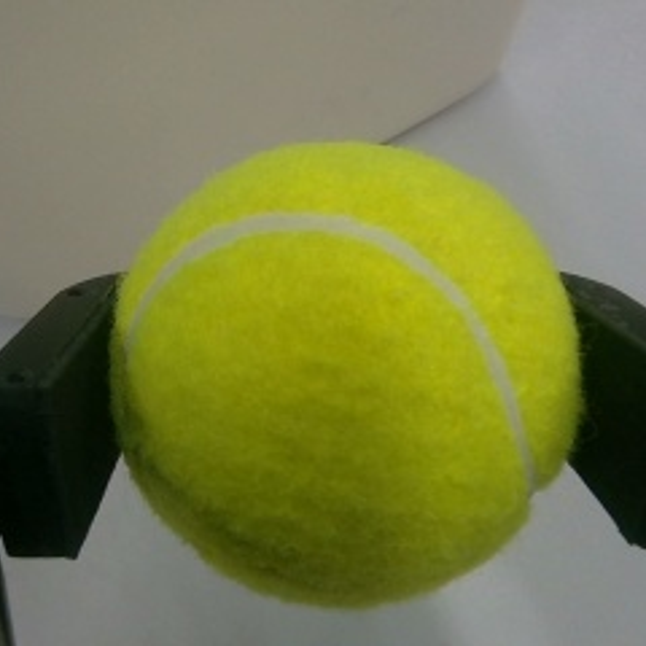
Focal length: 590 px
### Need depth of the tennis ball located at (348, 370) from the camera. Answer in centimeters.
6.8 centimeters

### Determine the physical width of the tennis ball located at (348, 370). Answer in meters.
0.064 meters

